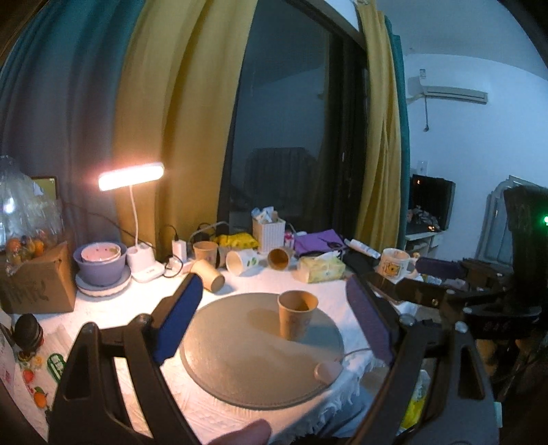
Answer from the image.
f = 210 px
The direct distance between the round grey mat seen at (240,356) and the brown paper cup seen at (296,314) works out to 128 mm.
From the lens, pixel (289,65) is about 841 mm away.
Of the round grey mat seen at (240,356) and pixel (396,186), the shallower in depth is the round grey mat seen at (240,356).
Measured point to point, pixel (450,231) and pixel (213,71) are 2335 mm apart.
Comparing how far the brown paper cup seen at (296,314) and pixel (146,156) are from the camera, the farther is pixel (146,156).
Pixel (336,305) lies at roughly 485 mm from the camera.
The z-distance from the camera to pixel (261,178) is 947 mm.
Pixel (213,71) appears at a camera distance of 494 mm.
